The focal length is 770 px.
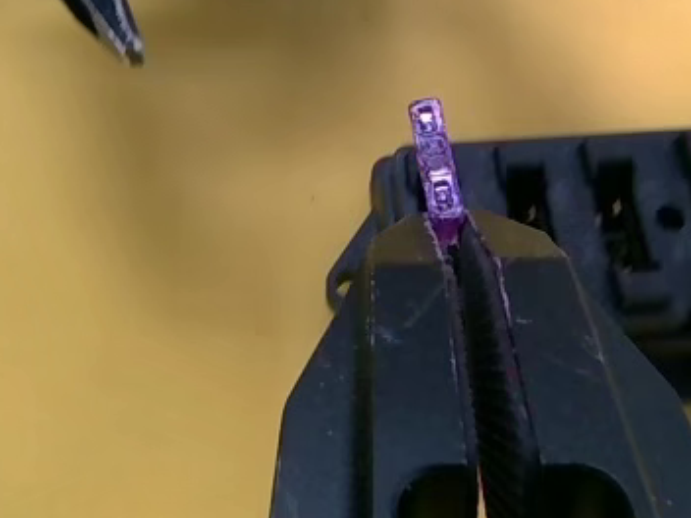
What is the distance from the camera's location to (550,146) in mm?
132

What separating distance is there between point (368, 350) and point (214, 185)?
97 mm

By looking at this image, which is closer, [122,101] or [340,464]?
[340,464]

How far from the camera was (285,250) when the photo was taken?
0.15 m

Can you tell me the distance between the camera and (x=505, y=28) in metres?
0.17

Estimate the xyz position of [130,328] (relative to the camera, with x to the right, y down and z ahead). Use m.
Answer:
(-0.040, 0.013, 0.147)

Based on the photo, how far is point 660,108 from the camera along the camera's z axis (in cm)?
16.7

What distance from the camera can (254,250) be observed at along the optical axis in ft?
0.50

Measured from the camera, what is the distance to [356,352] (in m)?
0.07

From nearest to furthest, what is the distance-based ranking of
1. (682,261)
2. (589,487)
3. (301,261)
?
(589,487), (682,261), (301,261)

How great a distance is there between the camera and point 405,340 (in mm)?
68

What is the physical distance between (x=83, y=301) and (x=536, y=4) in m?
0.12

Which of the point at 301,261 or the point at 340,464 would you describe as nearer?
the point at 340,464

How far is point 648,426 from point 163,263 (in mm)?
107

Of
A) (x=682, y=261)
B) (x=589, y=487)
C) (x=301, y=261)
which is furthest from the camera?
(x=301, y=261)

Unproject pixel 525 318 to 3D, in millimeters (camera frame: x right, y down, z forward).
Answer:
(17, 5, 71)

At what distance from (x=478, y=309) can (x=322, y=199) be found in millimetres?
84

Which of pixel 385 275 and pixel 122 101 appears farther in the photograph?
pixel 122 101

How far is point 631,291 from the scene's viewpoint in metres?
0.12

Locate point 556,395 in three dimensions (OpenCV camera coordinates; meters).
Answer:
(0.018, 0.011, 0.065)

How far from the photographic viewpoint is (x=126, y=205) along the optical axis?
156 millimetres

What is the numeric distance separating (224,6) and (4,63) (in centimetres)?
5.0
